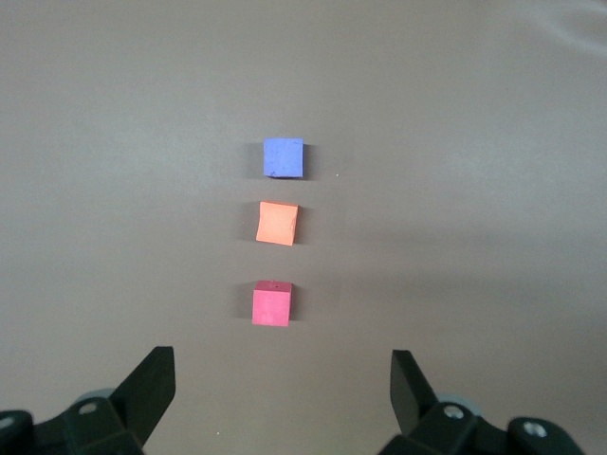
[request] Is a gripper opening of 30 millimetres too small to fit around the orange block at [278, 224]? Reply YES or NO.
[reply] YES
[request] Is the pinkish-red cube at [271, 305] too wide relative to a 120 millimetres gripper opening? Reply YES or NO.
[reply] NO
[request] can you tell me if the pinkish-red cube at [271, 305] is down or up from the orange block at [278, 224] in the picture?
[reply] Down
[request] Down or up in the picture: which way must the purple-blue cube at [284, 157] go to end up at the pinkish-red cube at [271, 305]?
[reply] Down
